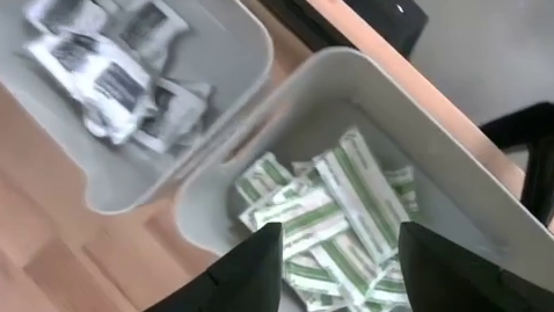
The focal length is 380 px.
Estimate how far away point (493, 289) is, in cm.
6.6
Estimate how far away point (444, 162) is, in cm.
22.4
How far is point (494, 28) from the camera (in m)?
1.105
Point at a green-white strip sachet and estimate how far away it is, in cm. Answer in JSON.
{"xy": [310, 216], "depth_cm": 23.1}
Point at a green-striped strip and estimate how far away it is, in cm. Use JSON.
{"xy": [369, 201], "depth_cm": 23.1}
